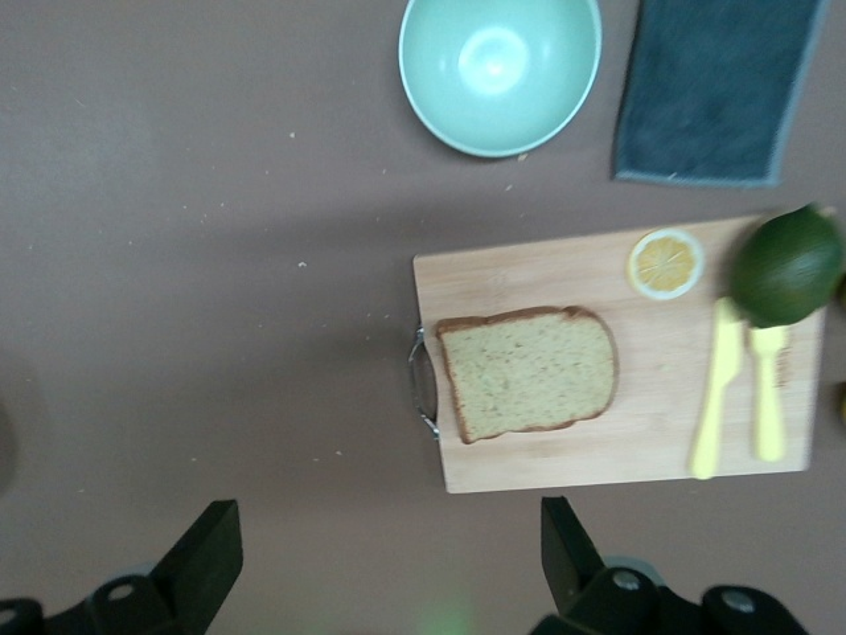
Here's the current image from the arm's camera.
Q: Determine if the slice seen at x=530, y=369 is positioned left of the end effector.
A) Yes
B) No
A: B)
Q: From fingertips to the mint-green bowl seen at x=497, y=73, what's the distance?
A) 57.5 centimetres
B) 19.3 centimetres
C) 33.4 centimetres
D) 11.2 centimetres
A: C)
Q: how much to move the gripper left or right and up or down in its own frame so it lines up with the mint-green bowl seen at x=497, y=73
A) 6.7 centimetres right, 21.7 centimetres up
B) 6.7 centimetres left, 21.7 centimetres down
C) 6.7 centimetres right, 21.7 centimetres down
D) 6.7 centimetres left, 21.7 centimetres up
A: A)
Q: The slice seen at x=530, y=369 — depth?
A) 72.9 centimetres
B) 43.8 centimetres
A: B)
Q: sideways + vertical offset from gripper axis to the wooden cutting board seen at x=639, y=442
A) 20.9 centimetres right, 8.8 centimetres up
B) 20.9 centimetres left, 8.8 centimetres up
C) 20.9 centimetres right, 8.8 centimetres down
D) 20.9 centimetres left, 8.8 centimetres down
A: C)
